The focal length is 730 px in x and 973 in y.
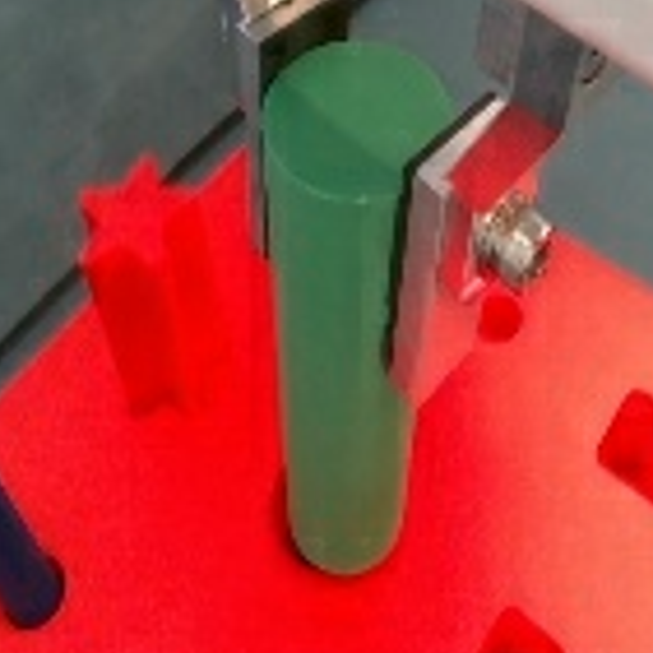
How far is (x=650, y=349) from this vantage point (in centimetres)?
23.3

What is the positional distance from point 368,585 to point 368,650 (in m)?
0.014

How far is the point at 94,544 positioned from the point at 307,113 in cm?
12.7

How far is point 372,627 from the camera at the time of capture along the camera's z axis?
0.191 meters

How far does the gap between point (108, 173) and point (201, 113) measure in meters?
0.055

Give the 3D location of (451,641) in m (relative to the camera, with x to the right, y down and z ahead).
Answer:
(0.033, 0.063, 0.188)

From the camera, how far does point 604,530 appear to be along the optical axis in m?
0.202

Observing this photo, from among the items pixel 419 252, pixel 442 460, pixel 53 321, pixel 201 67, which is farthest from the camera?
pixel 201 67

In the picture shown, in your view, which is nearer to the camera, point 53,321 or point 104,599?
point 104,599

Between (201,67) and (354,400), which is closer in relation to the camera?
(354,400)

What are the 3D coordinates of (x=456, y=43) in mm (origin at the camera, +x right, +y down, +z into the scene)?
(70, -114, 409)

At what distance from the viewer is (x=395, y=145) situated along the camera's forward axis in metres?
0.127

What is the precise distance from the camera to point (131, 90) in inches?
13.90

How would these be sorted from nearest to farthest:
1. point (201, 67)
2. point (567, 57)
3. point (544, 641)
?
point (567, 57)
point (544, 641)
point (201, 67)

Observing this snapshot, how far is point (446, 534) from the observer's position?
0.204m

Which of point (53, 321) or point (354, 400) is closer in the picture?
point (354, 400)

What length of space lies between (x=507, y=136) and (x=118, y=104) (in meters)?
0.274

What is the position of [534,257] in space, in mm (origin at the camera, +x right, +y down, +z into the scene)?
(31, -8, 110)

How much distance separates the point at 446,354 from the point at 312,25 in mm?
52

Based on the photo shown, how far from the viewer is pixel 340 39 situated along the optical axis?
146 mm

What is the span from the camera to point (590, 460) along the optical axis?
0.214m

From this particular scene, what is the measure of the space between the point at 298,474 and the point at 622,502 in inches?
3.81

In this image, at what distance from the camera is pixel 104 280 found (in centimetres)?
19.9
